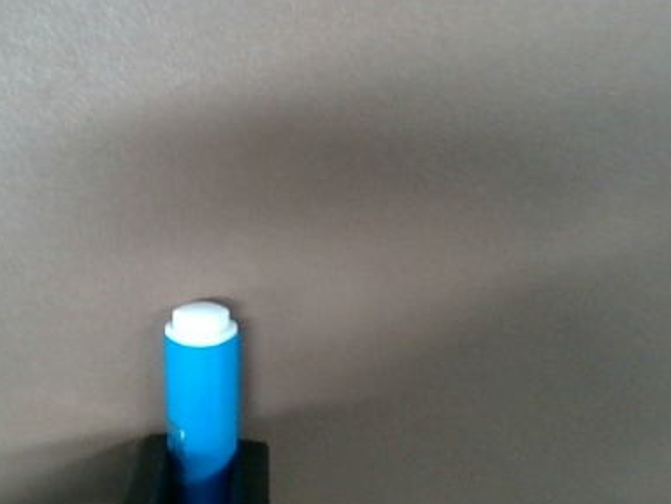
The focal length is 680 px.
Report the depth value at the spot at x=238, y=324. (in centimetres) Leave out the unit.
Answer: 15
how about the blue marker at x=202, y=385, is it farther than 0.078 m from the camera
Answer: yes
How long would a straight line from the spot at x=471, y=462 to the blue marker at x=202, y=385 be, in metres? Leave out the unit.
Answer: 0.07
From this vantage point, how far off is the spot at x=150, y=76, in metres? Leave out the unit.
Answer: 0.14
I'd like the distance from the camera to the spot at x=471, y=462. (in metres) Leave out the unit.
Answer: 0.17
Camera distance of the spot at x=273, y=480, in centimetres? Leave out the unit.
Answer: 16
